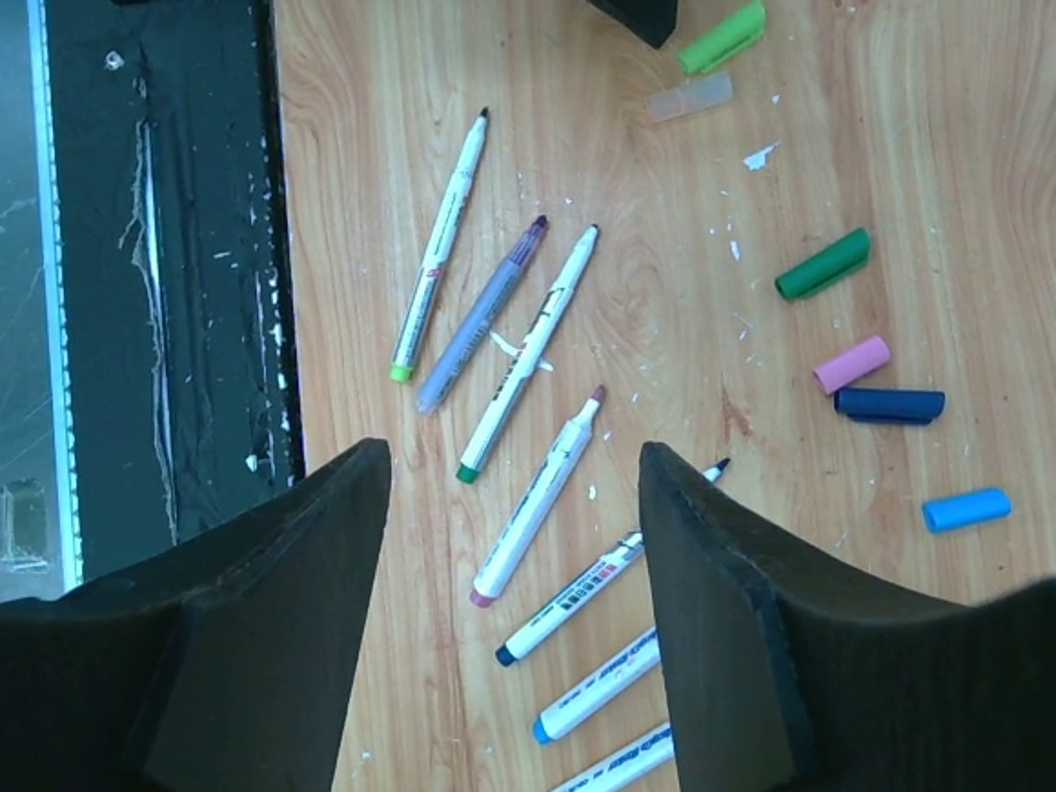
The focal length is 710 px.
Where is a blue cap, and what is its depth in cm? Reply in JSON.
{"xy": [969, 510], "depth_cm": 28.6}
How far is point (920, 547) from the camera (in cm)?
29.7
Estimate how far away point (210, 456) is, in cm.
34.8
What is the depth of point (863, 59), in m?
0.31
